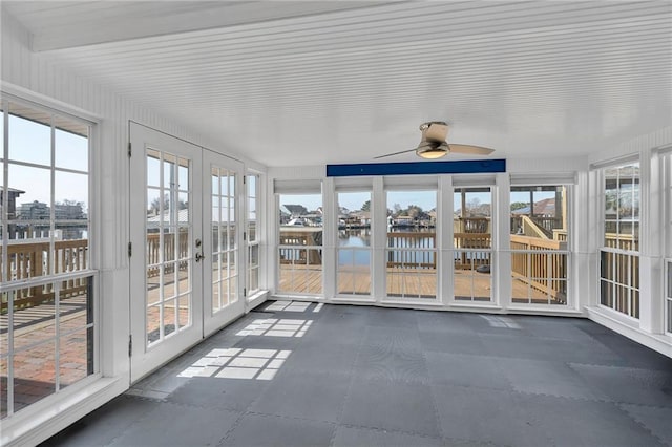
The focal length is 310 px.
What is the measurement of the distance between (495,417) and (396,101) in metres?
2.35

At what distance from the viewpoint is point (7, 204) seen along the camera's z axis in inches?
69.1

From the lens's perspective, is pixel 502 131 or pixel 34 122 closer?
pixel 34 122

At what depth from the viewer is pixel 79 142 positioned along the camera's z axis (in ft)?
7.16

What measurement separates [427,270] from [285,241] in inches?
93.4

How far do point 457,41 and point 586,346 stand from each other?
3475 millimetres

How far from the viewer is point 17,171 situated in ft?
5.91

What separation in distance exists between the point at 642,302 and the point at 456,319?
1941mm

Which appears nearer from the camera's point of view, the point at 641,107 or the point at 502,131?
the point at 641,107

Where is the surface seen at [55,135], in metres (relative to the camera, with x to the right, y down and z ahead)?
(-1.84, -0.57, 2.01)

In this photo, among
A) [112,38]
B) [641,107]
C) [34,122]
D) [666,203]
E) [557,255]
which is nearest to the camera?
[112,38]

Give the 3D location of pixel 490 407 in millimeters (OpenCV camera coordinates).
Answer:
(1099, 1308, 2186)

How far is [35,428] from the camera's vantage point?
1753 millimetres

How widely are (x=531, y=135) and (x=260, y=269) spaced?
13.7 ft

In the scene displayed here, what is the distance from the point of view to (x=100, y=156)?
7.45 feet

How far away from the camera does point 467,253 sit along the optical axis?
4.65 m

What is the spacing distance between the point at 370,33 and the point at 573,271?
459 cm

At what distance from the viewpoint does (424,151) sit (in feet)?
9.33

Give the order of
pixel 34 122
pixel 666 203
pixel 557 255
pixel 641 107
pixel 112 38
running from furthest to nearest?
pixel 557 255
pixel 666 203
pixel 641 107
pixel 34 122
pixel 112 38

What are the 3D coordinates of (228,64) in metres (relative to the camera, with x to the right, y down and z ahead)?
(-0.63, -0.93, 1.80)

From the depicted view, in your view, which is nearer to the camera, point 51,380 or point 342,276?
point 51,380

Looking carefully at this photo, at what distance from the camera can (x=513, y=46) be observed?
5.25 feet

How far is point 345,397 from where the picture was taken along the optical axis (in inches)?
91.2
